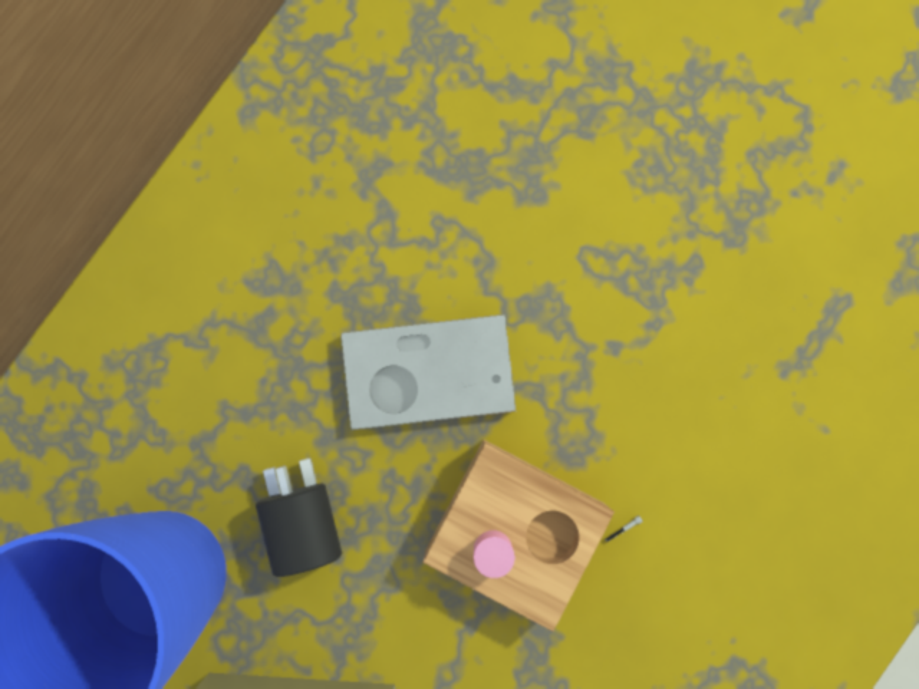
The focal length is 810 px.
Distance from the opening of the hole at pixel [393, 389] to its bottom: 0.5 in
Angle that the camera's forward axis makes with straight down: 3 deg
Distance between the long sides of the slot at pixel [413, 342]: 0.4 in
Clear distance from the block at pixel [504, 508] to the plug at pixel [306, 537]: 1.9 in
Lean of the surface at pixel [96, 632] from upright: 7 deg
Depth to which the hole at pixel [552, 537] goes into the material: 0.7 in
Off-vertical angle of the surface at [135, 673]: 6 deg
